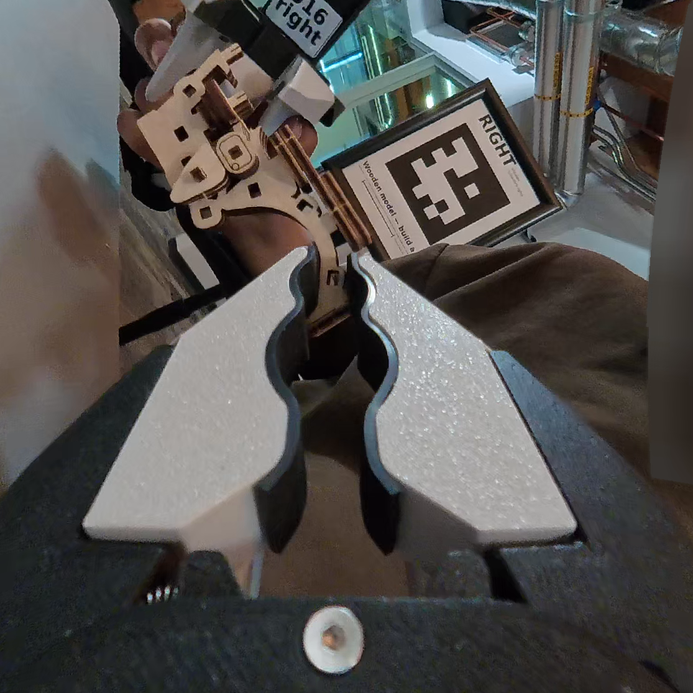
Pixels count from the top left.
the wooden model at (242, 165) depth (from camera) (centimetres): 14.2
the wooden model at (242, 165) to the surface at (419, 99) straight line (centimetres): 492.3
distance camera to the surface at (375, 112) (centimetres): 476.5
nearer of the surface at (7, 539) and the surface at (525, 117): surface at (7, 539)
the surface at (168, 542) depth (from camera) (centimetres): 6.6
